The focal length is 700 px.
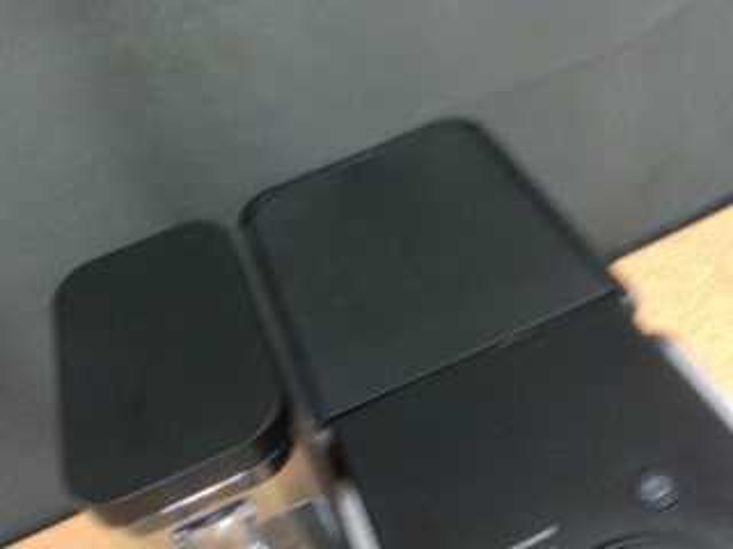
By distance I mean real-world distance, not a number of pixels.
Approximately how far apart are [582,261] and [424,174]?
81 mm

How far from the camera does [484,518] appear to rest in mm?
201

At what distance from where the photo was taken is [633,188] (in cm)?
63.5

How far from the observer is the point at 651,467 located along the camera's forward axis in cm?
20.2

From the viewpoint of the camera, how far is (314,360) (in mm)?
248

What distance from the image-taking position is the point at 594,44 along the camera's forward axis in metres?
0.528

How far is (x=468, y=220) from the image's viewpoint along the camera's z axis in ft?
0.921

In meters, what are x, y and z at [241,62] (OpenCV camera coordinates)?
(-0.080, -0.125, 0.415)

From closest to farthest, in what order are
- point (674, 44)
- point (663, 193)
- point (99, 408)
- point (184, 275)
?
1. point (99, 408)
2. point (184, 275)
3. point (674, 44)
4. point (663, 193)

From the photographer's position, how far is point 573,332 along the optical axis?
0.236 meters

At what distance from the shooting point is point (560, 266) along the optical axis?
0.842 ft

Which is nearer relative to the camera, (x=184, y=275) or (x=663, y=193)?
(x=184, y=275)

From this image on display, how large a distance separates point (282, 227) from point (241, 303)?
0.041 meters

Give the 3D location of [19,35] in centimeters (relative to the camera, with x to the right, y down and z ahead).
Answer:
(-18.7, -12.4, 36.8)

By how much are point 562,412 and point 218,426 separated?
0.113 m

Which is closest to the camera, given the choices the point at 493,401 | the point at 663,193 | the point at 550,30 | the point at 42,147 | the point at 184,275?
the point at 493,401

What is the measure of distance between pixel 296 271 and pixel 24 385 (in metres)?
0.309

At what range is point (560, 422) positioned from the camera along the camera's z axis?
216 millimetres

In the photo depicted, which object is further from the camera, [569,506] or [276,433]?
[276,433]

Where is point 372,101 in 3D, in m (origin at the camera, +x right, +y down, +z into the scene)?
(-0.004, -0.117, 0.477)

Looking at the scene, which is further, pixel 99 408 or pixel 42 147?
pixel 42 147

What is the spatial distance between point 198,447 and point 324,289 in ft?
0.242

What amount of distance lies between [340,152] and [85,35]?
0.171 meters
